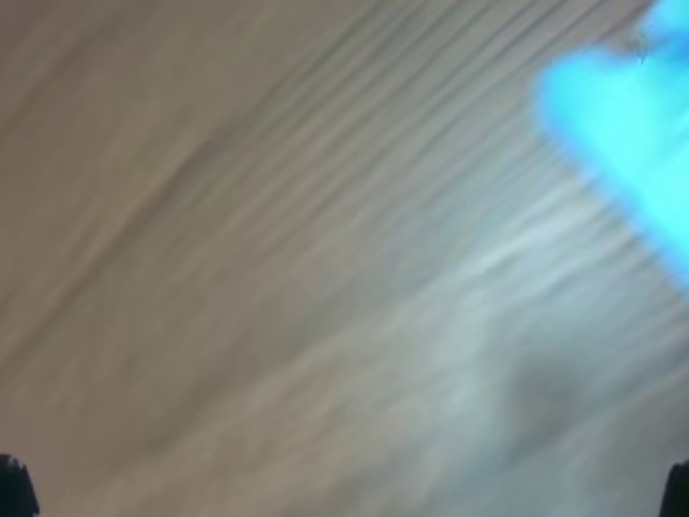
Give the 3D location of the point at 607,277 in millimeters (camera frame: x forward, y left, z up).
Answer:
(258, -101, -7)

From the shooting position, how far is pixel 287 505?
30.4 centimetres

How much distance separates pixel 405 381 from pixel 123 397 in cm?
15.0

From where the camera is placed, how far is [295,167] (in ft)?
1.028

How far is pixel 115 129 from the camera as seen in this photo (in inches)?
14.02

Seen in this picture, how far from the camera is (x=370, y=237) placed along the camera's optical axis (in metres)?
0.297

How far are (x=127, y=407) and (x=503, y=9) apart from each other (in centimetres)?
25.9

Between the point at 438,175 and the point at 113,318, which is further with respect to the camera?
the point at 113,318

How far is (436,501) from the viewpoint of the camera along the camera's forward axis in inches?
10.95

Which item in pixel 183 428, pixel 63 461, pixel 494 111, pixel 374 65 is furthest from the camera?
pixel 63 461

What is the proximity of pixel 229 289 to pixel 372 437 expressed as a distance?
9.7cm

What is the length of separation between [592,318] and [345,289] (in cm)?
10.4

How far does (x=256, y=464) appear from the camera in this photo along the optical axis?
0.311 meters

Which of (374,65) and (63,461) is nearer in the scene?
(374,65)

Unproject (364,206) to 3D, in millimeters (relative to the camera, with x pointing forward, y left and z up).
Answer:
(299, -9, 23)

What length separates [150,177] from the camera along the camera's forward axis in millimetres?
345

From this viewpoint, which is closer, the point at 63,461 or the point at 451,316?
the point at 451,316

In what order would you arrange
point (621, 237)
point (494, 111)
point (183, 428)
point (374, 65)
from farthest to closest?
1. point (183, 428)
2. point (374, 65)
3. point (494, 111)
4. point (621, 237)

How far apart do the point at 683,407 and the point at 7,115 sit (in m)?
0.376

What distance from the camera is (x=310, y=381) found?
0.304m

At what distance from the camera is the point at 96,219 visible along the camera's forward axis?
357mm

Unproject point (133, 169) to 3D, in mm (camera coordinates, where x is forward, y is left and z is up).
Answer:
(350, 109, 46)

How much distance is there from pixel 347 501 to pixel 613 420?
0.380 ft
